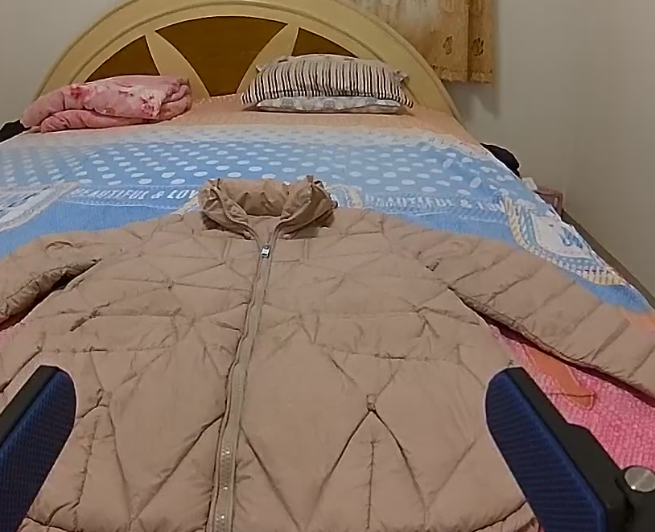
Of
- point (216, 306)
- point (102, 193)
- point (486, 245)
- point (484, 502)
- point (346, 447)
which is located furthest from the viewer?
point (102, 193)

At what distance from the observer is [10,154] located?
1202mm

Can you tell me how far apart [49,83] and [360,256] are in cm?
198.0

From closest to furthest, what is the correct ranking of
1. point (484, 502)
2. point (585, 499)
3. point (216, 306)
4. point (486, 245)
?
point (585, 499) → point (484, 502) → point (216, 306) → point (486, 245)

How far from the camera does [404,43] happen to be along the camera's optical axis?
1.825m

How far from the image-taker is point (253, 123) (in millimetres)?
1491

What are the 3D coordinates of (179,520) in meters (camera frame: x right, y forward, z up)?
(-0.088, 0.271, -0.161)

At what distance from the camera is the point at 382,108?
1631mm

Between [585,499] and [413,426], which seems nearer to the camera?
[585,499]

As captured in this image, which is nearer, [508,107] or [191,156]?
[191,156]

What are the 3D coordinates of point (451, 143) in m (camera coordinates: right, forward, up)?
(0.334, 1.263, 0.320)

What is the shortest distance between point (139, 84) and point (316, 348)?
4.725 feet

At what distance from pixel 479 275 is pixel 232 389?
12.49 inches

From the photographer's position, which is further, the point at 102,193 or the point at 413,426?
the point at 102,193

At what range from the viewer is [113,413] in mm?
340

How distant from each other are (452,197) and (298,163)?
0.358m

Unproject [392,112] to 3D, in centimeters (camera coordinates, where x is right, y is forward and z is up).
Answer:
(23.0, 164.0, 52.6)

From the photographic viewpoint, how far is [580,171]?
1926mm

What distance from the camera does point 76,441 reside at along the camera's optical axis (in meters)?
0.311

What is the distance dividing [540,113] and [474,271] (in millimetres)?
1751

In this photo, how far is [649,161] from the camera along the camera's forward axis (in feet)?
4.696

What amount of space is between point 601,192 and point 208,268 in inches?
69.20

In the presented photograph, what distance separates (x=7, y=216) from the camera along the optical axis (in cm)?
77.5
